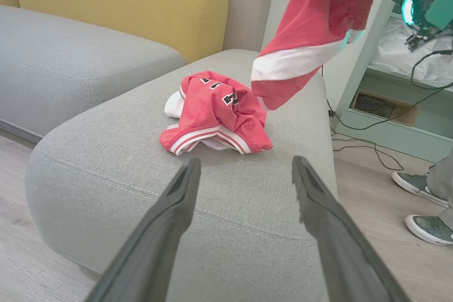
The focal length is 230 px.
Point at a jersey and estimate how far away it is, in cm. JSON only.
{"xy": [216, 114], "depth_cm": 35.0}
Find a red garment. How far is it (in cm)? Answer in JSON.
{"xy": [301, 44], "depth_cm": 23.5}
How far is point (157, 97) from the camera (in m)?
0.525
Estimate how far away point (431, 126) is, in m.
1.342
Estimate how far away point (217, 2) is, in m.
1.065
